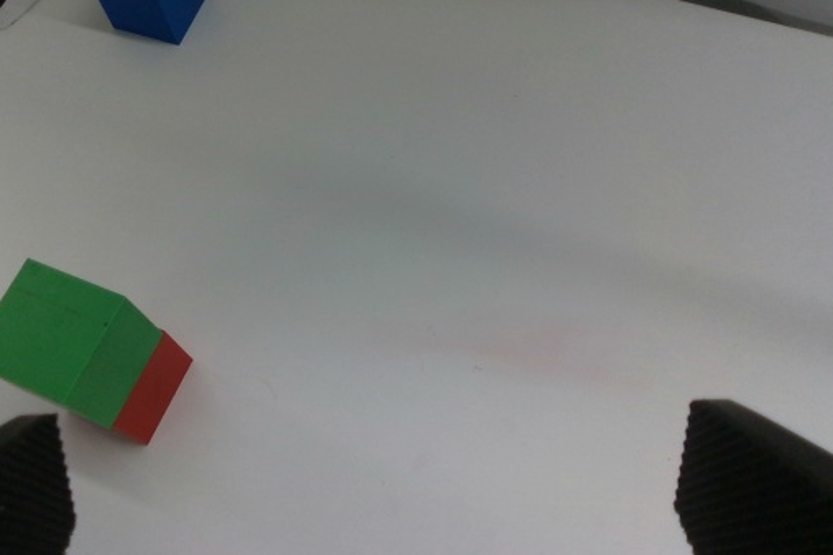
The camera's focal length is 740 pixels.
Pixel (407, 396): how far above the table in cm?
Around 0.0 centimetres.
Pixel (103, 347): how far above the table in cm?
Around 9.8 centimetres.
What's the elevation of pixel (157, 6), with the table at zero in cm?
Around 3.6 centimetres.
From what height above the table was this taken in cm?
Around 38.4 centimetres.
